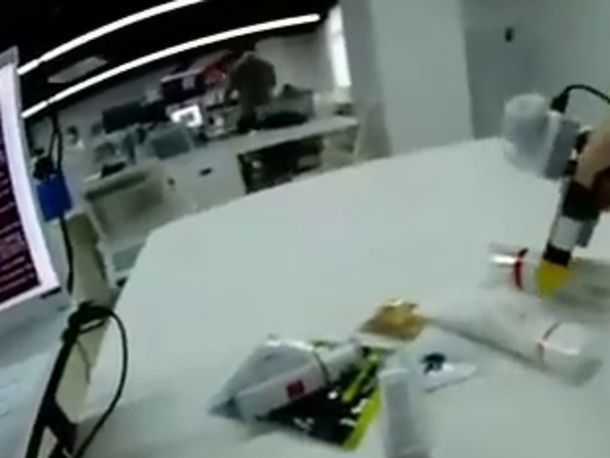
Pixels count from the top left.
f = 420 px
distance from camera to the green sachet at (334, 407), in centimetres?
32.8cm.
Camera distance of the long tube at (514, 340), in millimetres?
321mm.
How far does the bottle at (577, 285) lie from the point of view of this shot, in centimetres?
36.2cm.
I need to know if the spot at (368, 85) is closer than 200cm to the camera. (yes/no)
No.
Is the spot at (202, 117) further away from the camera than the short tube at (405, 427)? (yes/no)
Yes.
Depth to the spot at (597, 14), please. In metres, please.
2.171m.
